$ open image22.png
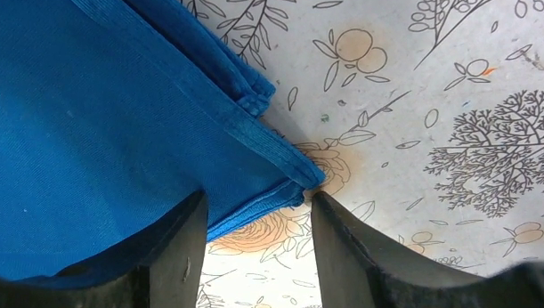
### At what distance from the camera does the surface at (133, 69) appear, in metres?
0.112

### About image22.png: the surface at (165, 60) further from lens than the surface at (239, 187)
no

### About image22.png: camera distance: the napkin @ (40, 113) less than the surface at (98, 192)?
yes

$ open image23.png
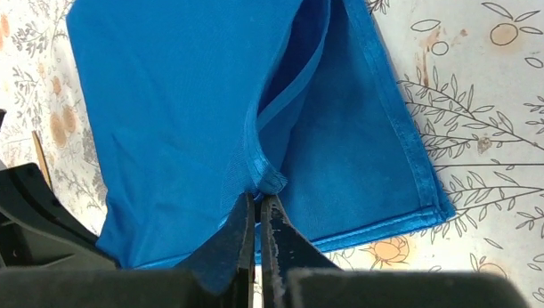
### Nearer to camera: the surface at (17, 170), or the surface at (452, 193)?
surface at (452, 193)

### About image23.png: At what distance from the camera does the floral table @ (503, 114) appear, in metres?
0.147

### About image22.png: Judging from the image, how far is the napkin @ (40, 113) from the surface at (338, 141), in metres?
0.098

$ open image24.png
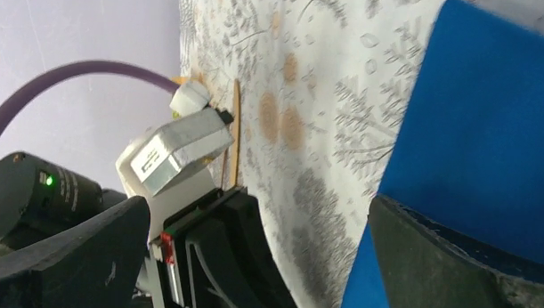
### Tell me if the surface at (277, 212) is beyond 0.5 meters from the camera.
no

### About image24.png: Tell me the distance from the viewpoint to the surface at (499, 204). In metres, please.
0.110

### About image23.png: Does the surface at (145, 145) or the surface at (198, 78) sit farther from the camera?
surface at (145, 145)

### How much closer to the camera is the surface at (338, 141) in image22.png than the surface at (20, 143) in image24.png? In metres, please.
0.513

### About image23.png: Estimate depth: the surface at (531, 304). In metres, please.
0.157

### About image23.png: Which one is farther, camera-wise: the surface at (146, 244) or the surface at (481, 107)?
surface at (146, 244)

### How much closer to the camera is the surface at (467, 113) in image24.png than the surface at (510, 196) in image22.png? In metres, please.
0.034

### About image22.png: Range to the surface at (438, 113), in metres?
0.123

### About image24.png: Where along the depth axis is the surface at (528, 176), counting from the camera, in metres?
0.103

